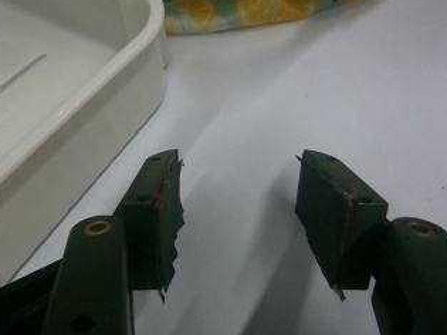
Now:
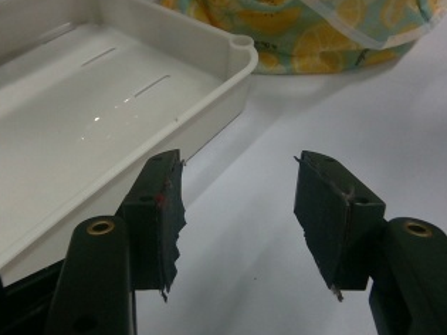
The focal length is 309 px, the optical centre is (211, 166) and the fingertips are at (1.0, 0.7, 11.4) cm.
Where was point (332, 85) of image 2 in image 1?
[305, 36]
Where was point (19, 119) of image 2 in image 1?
out of view
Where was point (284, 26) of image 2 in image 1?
out of view
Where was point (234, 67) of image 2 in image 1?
[132, 28]
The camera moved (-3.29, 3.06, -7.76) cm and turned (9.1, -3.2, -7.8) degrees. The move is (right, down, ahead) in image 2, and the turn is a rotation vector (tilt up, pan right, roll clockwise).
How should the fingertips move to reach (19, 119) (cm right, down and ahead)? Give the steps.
In image 1: out of view, so can't triangulate
Depth by eye ~ 21.0 cm
Right of the camera ~ -13.2 cm
Down from the camera ~ -3.2 cm
Offset = (right, down, depth) - fingertips = (-13.2, -3.2, 21.0) - (1.0, 0.7, 11.4) = (-14.2, -3.9, 9.6) cm
Is that point where the fingertips would close? no
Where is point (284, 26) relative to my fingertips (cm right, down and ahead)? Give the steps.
In image 1: out of view, so can't triangulate
Depth by eye ~ 22.5 cm
Right of the camera = (x - centre x) * depth / focal length = (284 - 211) * 22.5 / 309 = 5.3 cm
Down from the camera = (y - centre y) * depth / focal length = (26 - 166) * 22.5 / 309 = -10.2 cm
Offset = (right, down, depth) - fingertips = (5.3, -10.2, 22.5) - (1.0, 0.7, 11.4) = (4.3, -10.9, 11.1) cm
Is that point where the fingertips would close? no
